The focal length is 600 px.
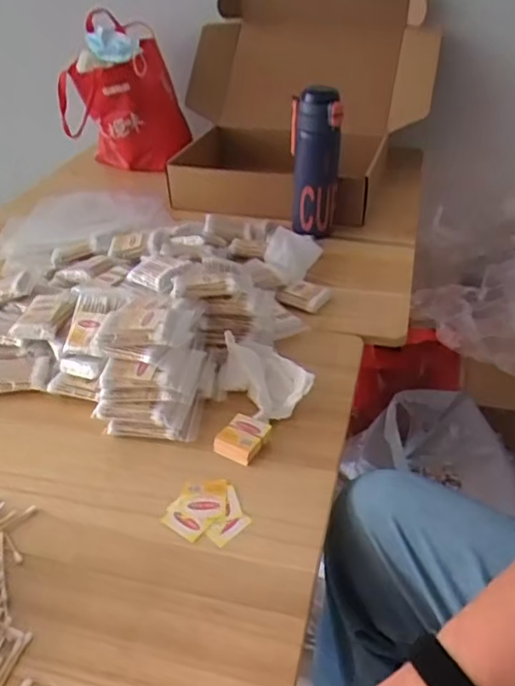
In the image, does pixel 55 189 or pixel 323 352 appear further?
pixel 55 189

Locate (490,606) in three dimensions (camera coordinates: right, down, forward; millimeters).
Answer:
(131, 148, 332)

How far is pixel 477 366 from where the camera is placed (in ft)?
3.308

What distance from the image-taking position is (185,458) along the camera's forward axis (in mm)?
587

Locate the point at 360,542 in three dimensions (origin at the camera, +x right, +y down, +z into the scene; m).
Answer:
(0.092, 0.179, 0.531)

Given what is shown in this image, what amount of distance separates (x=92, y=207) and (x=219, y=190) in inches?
10.16

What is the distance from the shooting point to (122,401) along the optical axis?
597 millimetres

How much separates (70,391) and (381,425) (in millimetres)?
582

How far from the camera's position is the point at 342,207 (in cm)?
104.6

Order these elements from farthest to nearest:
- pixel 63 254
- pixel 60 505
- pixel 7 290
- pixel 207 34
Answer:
pixel 207 34 > pixel 63 254 > pixel 7 290 > pixel 60 505

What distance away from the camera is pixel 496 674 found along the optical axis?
316 millimetres

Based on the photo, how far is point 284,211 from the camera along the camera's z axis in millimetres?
1028

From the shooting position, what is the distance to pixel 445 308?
108.8 cm

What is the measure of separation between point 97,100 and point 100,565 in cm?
96.7

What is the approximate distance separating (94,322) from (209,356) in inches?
5.35

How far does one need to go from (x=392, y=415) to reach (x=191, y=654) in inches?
25.65

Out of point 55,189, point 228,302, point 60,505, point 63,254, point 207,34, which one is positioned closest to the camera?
point 60,505

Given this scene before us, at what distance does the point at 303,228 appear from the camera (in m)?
0.961

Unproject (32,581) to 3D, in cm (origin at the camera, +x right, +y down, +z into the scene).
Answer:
(-18.3, 19.4, 48.0)

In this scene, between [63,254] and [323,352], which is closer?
[323,352]

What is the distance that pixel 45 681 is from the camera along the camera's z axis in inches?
16.37

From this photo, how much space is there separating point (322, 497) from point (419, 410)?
1.673 ft

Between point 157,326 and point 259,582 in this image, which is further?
point 157,326
